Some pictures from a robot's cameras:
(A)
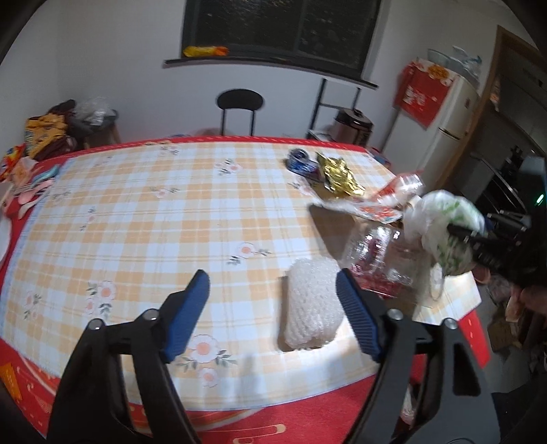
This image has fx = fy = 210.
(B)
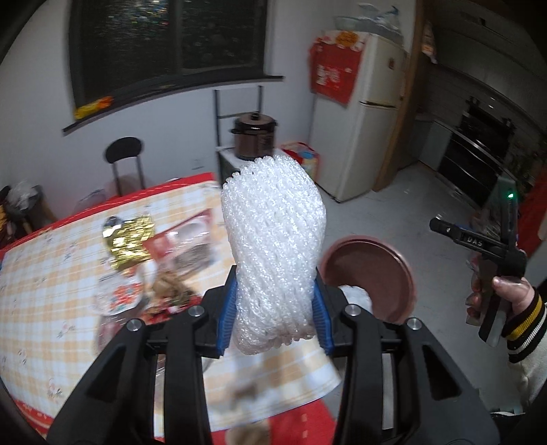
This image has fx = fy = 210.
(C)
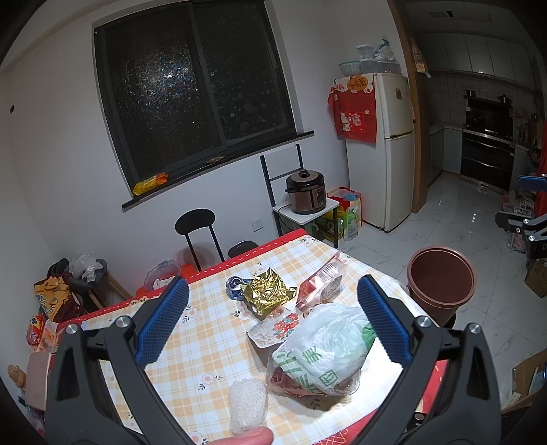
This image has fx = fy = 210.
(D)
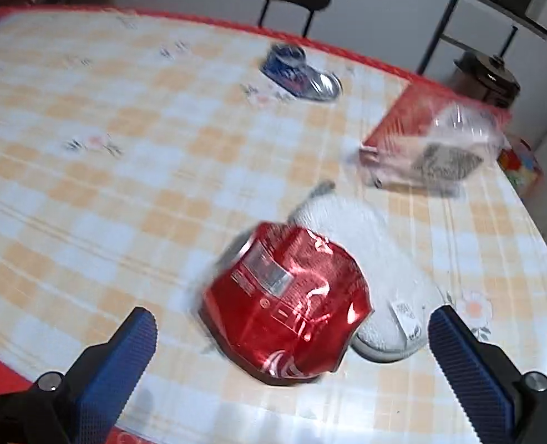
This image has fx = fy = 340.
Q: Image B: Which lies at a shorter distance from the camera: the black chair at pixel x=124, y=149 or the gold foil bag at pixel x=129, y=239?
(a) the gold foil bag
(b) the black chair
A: a
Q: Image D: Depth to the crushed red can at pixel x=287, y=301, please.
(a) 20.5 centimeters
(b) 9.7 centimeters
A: a
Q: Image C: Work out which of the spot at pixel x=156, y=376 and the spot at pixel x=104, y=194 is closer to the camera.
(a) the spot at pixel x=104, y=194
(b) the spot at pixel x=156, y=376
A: b
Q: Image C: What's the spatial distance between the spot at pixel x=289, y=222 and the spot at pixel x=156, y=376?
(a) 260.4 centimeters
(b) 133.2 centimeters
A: b
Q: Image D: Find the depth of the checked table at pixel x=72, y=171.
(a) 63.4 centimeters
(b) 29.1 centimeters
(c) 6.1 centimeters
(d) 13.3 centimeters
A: b
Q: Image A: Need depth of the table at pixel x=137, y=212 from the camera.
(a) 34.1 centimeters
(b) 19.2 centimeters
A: a
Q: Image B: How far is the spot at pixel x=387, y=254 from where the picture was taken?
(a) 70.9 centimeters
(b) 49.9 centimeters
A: b
